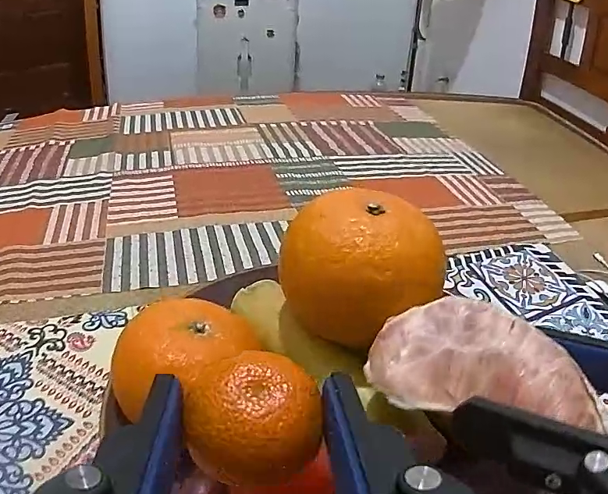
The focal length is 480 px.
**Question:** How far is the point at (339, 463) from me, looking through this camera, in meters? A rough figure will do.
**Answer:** About 0.09 meters.

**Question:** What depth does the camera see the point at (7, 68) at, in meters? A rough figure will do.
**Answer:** About 2.11 meters.

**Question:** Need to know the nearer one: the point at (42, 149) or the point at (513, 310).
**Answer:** The point at (513, 310).

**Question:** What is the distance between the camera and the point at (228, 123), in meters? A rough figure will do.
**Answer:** About 1.07 meters.

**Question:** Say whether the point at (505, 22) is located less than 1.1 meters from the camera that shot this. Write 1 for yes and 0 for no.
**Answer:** 0

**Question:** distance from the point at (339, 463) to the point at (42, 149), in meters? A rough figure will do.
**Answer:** About 1.03 meters.

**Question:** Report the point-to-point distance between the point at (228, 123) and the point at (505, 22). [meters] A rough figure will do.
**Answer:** About 1.30 meters.

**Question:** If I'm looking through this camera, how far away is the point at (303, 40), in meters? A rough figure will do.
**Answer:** About 2.03 meters.

